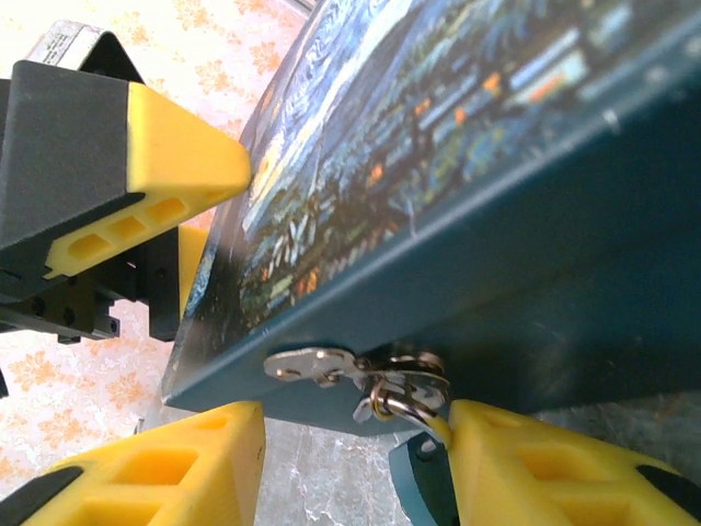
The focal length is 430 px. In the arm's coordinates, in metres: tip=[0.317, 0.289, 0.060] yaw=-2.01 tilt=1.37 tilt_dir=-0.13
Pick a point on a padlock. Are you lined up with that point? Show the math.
Padlock: pixel (421, 489)
Going straight down, the gripper lands at: (356, 420)
Error right in the picture ≈ -0.008 m, ignoring height (the point only appears right of the landing spot because of the viewpoint)
Error up in the picture ≈ -0.008 m
Picture right, in the arm's axes = (cos(yaw), sin(yaw)) = (cos(-2.01), sin(-2.01)) = (-0.425, -0.905)
Picture up, in the arm's axes = (-sin(yaw), cos(yaw)) = (0.905, -0.425)
Move = error right × picture right + error up × picture up = -0.008 × (-0.425, -0.905) + (-0.008) × (0.905, -0.425) = (-0.004, 0.011) m
Target = tip + move = (0.317, 0.289) + (-0.004, 0.011) = (0.313, 0.300) m
Length of the move = √((-0.004)² + 0.011²) = 0.012 m
Lined up (within 0.02 m)? 0.012 < 0.02, so yes
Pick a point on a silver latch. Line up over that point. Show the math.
Silver latch: pixel (312, 363)
Going straight down, the gripper lands at: (356, 420)
Error right in the picture ≈ 0.018 m, ignoring height (the point only appears left of the landing spot because of the viewpoint)
Error up in the picture ≈ 0.000 m
Picture right, in the arm's axes = (cos(yaw), sin(yaw)) = (cos(-2.01), sin(-2.01)) = (-0.425, -0.905)
Picture up, in the arm's axes = (-sin(yaw), cos(yaw)) = (0.905, -0.425)
Move = error right × picture right + error up × picture up = 0.018 × (-0.425, -0.905) + 0.000 × (0.905, -0.425) = (-0.008, -0.016) m
Target = tip + move = (0.317, 0.289) + (-0.008, -0.016) = (0.309, 0.273) m
Length of the move = √((-0.008)² + (-0.016)²) = 0.018 m
Lined up to begin with (within 0.02 m)? 0.018 < 0.02, so yes
